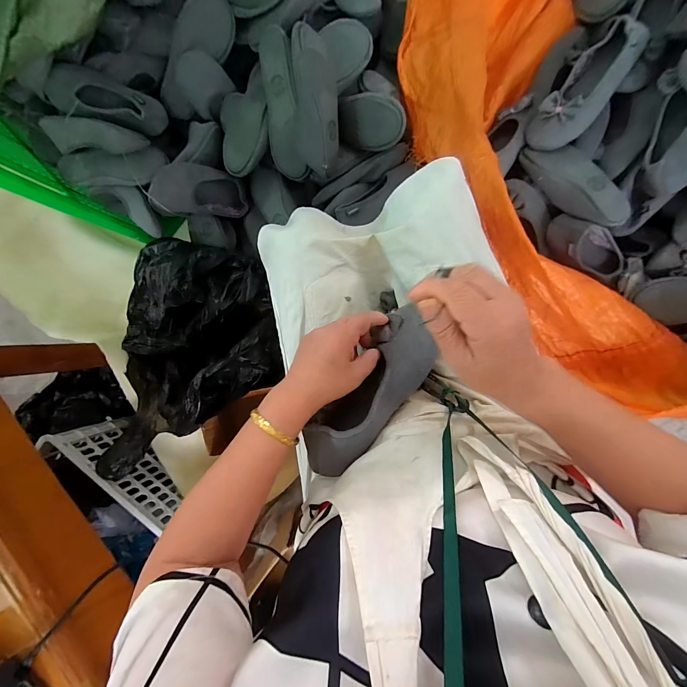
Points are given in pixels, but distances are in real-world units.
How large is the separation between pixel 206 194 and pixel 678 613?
0.914 metres

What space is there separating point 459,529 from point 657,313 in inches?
29.94

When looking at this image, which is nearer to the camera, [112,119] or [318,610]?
[318,610]

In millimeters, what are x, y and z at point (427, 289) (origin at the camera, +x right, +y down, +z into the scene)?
(65, -42, 250)

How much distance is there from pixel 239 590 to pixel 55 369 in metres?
0.647

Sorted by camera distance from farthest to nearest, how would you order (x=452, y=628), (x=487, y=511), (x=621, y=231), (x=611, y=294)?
(x=621, y=231) → (x=611, y=294) → (x=487, y=511) → (x=452, y=628)

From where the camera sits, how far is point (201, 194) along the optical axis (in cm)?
75.5

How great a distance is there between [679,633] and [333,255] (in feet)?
1.410

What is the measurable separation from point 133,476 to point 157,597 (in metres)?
0.652

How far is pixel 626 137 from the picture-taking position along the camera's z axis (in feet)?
2.097

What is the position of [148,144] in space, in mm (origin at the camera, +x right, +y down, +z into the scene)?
(-421, -430, 702)

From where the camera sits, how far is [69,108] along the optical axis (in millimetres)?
659

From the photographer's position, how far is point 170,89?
2.329 feet

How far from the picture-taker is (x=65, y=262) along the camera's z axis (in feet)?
3.219

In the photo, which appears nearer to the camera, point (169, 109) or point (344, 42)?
point (344, 42)

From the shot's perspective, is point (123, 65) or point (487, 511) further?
point (123, 65)

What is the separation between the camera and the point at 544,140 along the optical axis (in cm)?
66.2

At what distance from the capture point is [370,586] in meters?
0.189

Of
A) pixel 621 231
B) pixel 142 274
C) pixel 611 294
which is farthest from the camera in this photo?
pixel 142 274

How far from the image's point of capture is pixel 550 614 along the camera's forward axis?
0.163 meters

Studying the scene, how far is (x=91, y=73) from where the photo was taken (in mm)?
677

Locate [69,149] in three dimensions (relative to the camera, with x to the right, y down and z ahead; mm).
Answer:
(-584, -414, 691)
